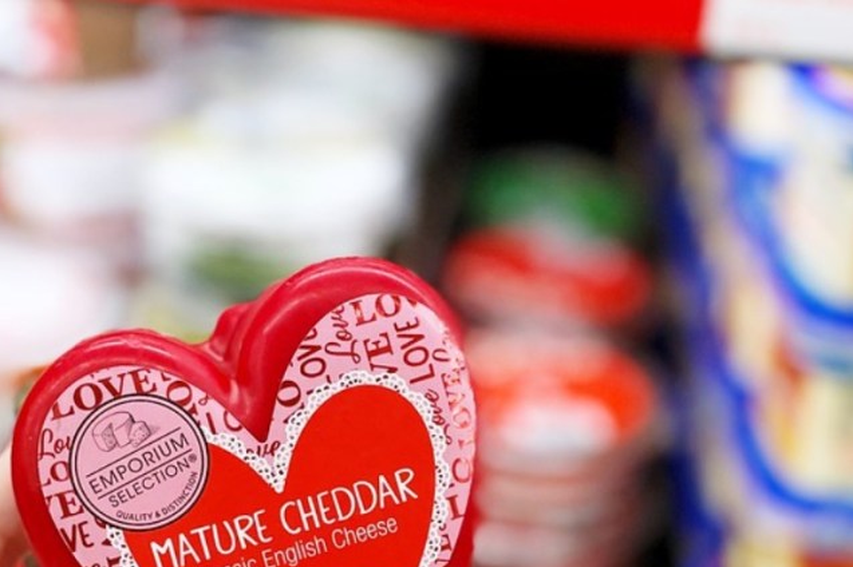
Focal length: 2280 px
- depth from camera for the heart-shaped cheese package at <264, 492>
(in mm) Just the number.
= 401
